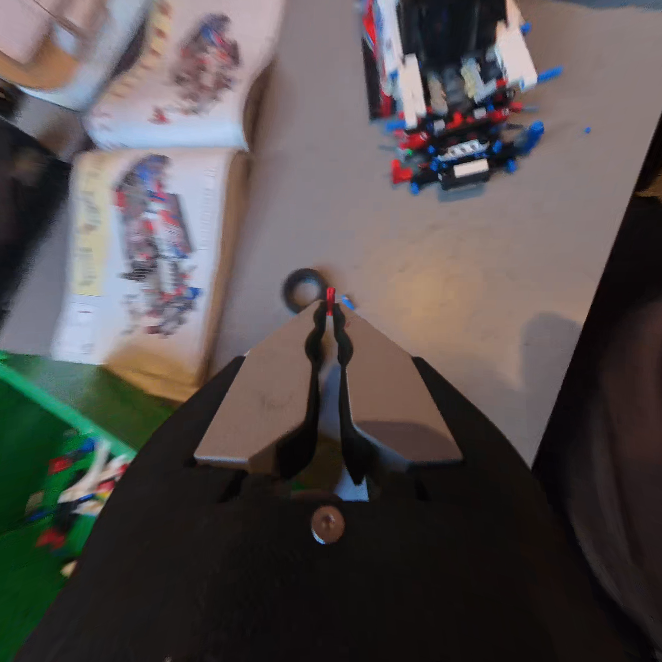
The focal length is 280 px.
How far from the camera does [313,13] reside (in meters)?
0.319

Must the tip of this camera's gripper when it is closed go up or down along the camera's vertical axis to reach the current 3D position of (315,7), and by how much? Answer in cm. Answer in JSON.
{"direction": "up", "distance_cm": 35.8}

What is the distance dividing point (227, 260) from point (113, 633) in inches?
11.08

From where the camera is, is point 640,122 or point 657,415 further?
point 640,122

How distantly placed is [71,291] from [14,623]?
30.0 centimetres

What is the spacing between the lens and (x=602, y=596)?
25.6cm

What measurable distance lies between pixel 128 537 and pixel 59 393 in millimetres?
212

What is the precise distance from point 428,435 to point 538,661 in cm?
3.8

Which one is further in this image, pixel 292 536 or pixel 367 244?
pixel 367 244

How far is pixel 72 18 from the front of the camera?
28.7 centimetres

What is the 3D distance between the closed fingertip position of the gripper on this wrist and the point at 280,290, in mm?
133

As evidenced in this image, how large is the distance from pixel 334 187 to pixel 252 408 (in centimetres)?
26.2

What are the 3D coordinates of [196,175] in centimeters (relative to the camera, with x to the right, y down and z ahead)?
(-13.3, -15.3, 27.4)

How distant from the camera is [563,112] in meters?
0.240

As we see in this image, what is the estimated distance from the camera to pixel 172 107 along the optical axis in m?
0.293

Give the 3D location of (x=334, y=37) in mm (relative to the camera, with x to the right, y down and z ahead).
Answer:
(4, -324, 307)

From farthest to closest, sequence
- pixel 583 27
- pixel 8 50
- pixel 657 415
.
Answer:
pixel 8 50 > pixel 583 27 > pixel 657 415

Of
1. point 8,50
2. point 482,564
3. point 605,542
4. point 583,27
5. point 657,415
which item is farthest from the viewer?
point 8,50

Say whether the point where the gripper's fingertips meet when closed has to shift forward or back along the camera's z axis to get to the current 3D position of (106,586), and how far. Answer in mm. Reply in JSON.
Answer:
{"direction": "back", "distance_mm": 109}

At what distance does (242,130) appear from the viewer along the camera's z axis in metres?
0.280

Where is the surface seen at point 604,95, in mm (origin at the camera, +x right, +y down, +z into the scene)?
(231, -199, 235)

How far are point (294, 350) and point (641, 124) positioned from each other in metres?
0.340

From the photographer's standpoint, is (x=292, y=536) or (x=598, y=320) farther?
(x=598, y=320)

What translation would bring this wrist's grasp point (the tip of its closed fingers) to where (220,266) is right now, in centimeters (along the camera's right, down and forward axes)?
(-11.0, -5.0, 12.6)

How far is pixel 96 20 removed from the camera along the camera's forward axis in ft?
1.008

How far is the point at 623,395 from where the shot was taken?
22.0 cm

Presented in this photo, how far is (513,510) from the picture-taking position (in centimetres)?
5.5
